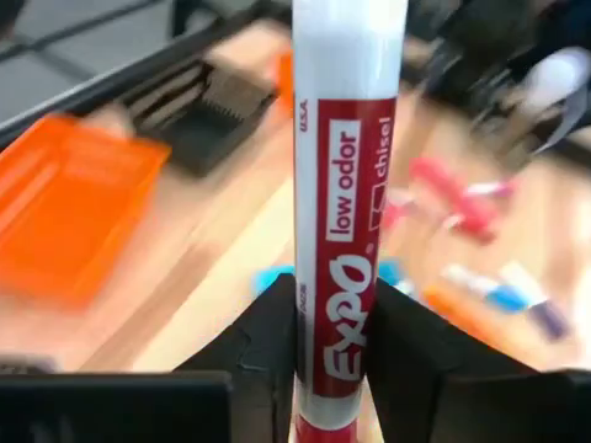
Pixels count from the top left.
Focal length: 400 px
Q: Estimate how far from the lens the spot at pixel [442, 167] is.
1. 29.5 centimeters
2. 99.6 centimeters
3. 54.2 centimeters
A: 3.
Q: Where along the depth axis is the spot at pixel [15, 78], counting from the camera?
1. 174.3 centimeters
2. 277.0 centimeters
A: 1.
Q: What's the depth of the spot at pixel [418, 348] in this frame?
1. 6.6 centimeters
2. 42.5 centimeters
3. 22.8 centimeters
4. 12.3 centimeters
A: 1.
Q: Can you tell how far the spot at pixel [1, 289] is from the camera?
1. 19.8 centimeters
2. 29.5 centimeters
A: 2.
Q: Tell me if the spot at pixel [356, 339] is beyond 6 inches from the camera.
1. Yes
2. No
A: 2.
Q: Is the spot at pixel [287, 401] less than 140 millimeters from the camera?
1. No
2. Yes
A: 2.
